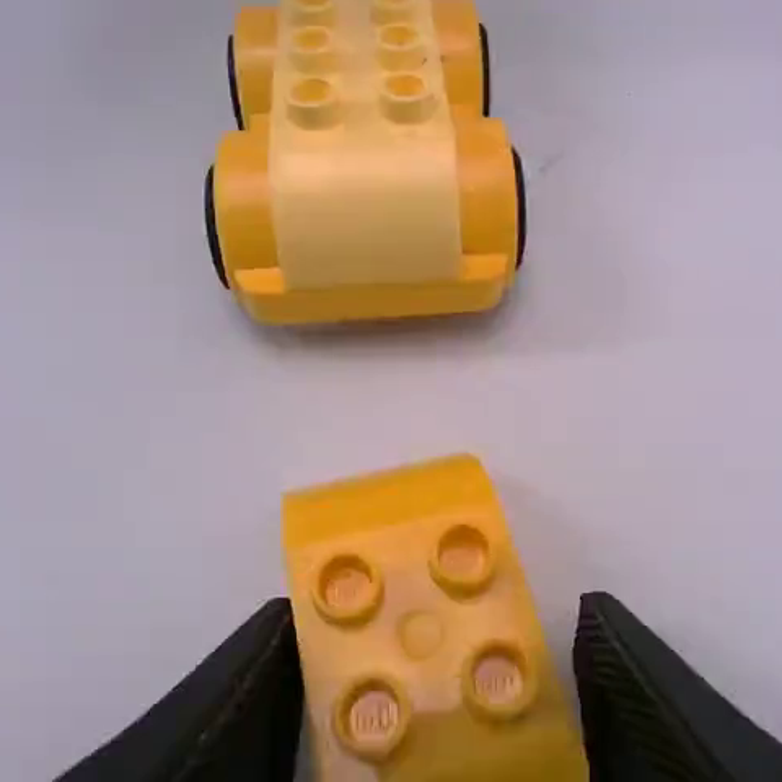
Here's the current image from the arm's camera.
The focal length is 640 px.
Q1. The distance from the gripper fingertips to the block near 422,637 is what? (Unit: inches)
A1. 0.4

